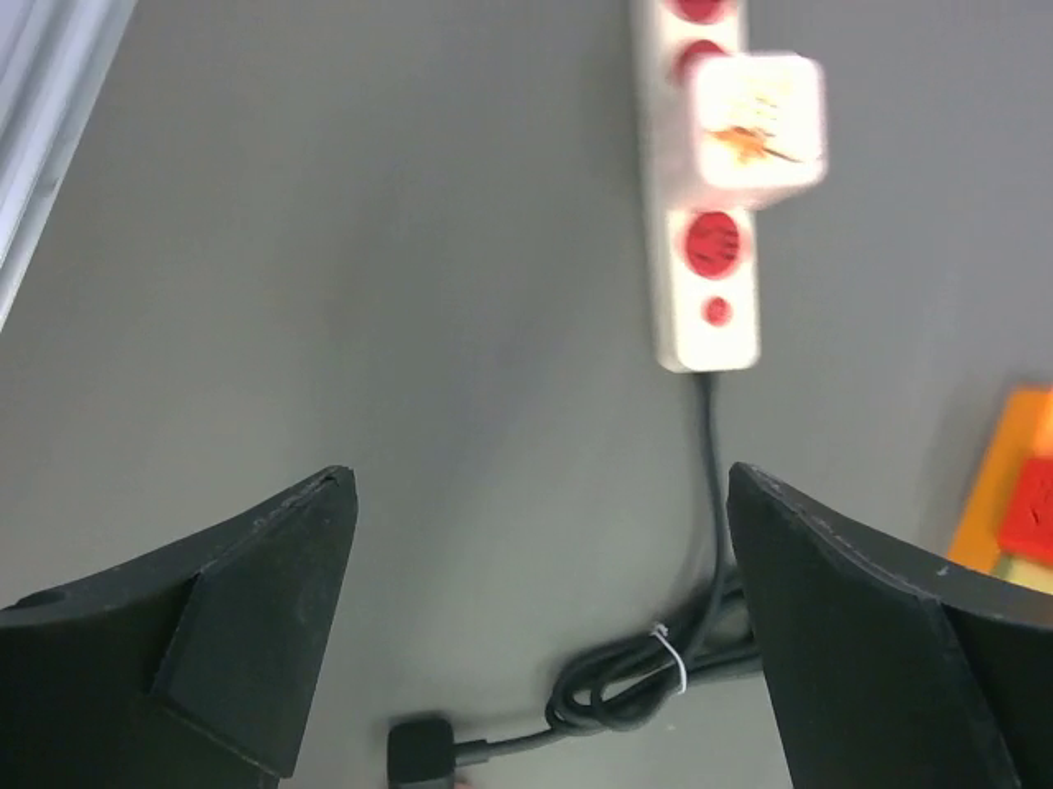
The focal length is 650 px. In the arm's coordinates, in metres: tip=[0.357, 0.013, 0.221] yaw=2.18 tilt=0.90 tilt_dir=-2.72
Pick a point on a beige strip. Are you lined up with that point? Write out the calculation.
Beige strip: pixel (711, 296)
Where the gripper would land if it went straight down: (460, 435)
Gap right in the picture ≈ 0.130 m
Gap up in the picture ≈ 0.073 m
Picture right, in the arm's axes = (cos(yaw), sin(yaw)) = (cos(2.18), sin(2.18)) = (-0.572, 0.820)
Picture up, in the arm's axes = (-sin(yaw), cos(yaw)) = (-0.820, -0.572)
Move = gap right · picture right + gap up · picture up = 0.130 · (-0.572, 0.820) + 0.073 · (-0.820, -0.572) = (-0.134, 0.065) m
Goal = tip + move = (0.357, 0.013) + (-0.134, 0.065) = (0.223, 0.078) m
Distance to move = √((-0.134)² + 0.065²) = 0.149 m
Lined up (within 0.02 m)? 0.149 ≥ 0.02, so no
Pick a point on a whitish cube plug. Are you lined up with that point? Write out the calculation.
Whitish cube plug: pixel (759, 117)
Where the gripper would land if it went straight down: (460, 435)
Gap right in the picture ≈ 0.121 m
Gap up in the picture ≈ 0.141 m
Picture right, in the arm's axes = (cos(yaw), sin(yaw)) = (cos(2.18), sin(2.18)) = (-0.572, 0.820)
Picture up, in the arm's axes = (-sin(yaw), cos(yaw)) = (-0.820, -0.572)
Move = gap right · picture right + gap up · picture up = 0.121 · (-0.572, 0.820) + 0.141 · (-0.820, -0.572) = (-0.185, 0.019) m
Goal = tip + move = (0.357, 0.013) + (-0.185, 0.019) = (0.172, 0.032) m
Distance to move = √((-0.185)² + 0.019²) = 0.186 m
Lined up (within 0.02 m)? 0.186 ≥ 0.02, so no
